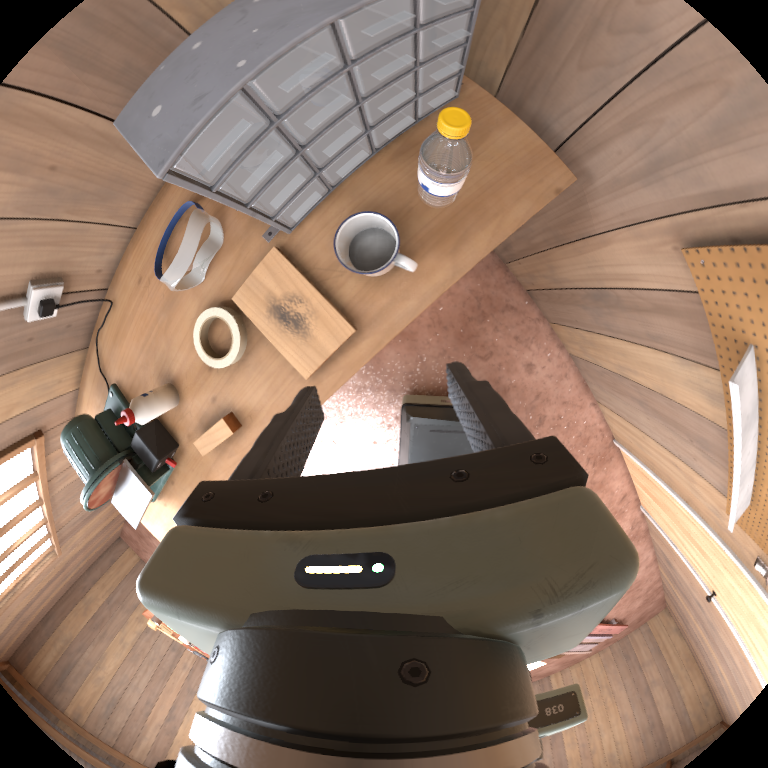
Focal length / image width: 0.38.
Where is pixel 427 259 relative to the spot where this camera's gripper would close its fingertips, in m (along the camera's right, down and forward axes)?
(0.068, -0.199, 0.241)

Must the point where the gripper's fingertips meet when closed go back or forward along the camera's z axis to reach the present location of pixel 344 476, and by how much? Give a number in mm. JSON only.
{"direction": "back", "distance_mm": 112}

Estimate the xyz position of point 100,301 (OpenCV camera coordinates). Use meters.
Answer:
(-0.734, -0.214, 0.485)

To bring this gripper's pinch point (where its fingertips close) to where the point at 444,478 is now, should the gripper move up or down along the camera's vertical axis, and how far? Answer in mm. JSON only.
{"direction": "down", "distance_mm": 18}

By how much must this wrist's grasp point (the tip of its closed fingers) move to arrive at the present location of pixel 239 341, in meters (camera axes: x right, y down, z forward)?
(-0.250, -0.079, 0.279)

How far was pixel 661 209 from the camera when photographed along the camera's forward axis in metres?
0.269

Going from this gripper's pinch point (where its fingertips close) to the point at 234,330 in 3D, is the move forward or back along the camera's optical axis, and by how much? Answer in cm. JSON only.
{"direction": "forward", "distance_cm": 27.4}

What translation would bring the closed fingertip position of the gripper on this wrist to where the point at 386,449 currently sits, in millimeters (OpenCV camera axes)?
(14, 341, 1340)

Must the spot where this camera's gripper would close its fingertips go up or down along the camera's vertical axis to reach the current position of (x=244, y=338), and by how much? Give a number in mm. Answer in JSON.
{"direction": "up", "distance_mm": 86}

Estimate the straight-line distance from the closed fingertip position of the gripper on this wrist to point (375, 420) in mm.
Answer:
1311

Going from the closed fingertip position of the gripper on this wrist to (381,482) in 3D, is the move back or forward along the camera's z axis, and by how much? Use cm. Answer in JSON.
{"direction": "back", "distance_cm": 11.6}

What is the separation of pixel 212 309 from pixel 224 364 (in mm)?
103

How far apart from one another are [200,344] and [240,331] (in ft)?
0.315

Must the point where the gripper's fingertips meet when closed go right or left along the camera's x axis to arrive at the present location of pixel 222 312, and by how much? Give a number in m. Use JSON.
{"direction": "left", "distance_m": 0.283}

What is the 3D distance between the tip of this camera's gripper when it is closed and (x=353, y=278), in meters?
0.315

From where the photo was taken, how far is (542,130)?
0.366m

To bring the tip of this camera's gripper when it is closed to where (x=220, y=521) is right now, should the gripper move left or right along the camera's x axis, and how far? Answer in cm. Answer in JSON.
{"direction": "left", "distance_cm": 4.1}

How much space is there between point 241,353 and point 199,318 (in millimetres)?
109

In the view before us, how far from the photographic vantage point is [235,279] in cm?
45.9

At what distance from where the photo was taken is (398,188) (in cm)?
39.6
